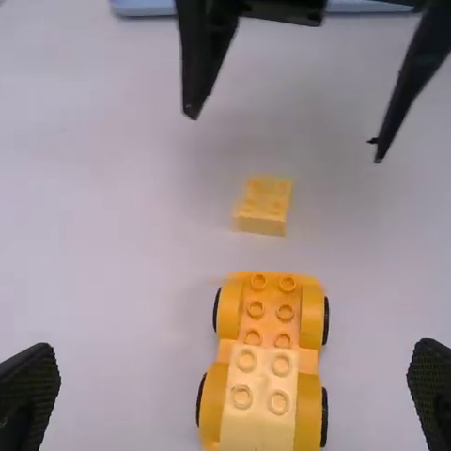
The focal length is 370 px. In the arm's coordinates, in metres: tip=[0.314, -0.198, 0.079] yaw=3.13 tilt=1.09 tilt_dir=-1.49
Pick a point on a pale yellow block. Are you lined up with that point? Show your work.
Pale yellow block: pixel (259, 406)
Going straight down, the gripper lands at: (264, 414)
Gap right in the image ≈ -0.002 m
Gap up in the image ≈ 0.004 m
Image right, in the arm's axes = (cos(yaw), sin(yaw)) = (cos(3.13), sin(3.13)) = (-1.000, 0.012)
Image up, in the arm's axes = (-sin(yaw), cos(yaw)) = (-0.012, -1.000)
Move = gap right × image right + gap up × image up = -0.002 × (-1.000, 0.012) + 0.004 × (-0.012, -1.000) = (0.002, -0.004) m
Goal = tip + move = (0.314, -0.198) + (0.002, -0.004) = (0.316, -0.202) m
Length of the move = √(0.002² + (-0.004)²) = 0.004 m
Lined up (within 0.02 m)? 0.004 < 0.02, so yes
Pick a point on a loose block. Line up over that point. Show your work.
Loose block: pixel (263, 204)
Going straight down, the gripper lands at: (264, 414)
Gap right in the image ≈ 0.004 m
Gap up in the image ≈ 0.133 m
Image right, in the arm's axes = (cos(yaw), sin(yaw)) = (cos(3.13), sin(3.13)) = (-1.000, 0.012)
Image up, in the arm's axes = (-sin(yaw), cos(yaw)) = (-0.012, -1.000)
Move = gap right × image right + gap up × image up = 0.004 × (-1.000, 0.012) + 0.133 × (-0.012, -1.000) = (-0.006, -0.133) m
Goal = tip + move = (0.314, -0.198) + (-0.006, -0.133) = (0.308, -0.331) m
Length of the move = √((-0.006)² + (-0.133)²) = 0.133 m
Already lined up (within 0.02 m)? 0.133 ≥ 0.02, so no
